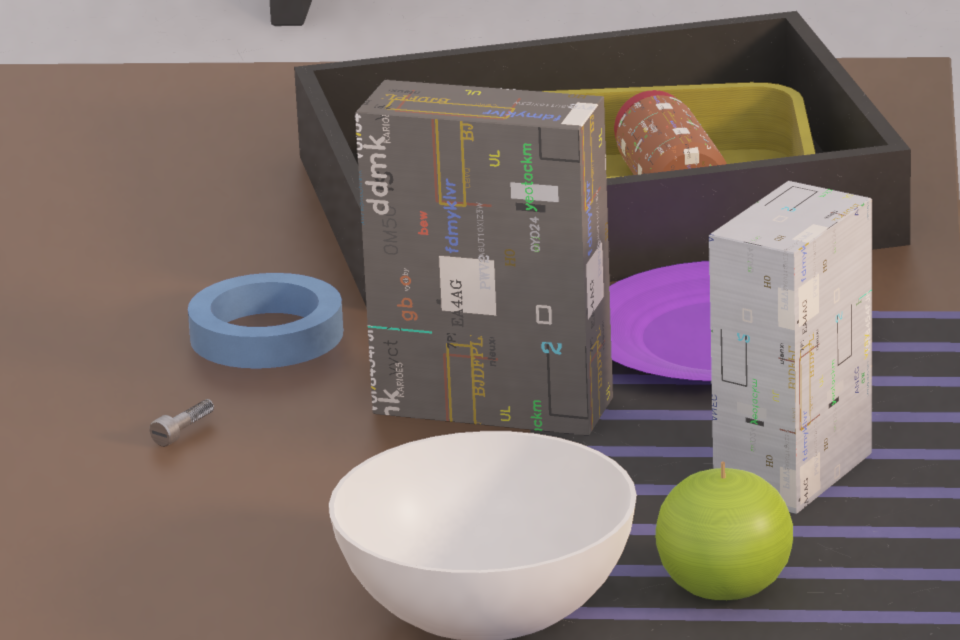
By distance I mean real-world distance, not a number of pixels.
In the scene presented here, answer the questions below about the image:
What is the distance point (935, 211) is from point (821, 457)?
1.525 feet

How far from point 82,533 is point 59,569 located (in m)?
0.049

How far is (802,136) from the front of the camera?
2.938m

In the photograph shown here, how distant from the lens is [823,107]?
9.960 ft

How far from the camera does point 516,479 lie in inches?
97.38

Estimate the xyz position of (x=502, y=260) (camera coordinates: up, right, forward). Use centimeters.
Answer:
(3.9, 1.5, 259.5)

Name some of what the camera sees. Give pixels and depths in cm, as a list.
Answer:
- bowl [483, 527]: 247.2 cm

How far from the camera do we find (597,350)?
2631 mm

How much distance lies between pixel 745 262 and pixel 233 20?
2974 millimetres

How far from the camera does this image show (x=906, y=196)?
9.434ft

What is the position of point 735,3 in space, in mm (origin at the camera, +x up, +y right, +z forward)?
(425, 343, 5354)

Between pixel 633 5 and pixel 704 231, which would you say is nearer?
pixel 704 231

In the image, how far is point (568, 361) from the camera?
8.566 ft

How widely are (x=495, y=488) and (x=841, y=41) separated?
2.810 metres

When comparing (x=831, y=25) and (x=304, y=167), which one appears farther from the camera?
(x=831, y=25)

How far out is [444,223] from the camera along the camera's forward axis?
8.518 feet

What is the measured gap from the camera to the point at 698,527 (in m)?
2.378

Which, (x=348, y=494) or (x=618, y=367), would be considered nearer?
(x=348, y=494)
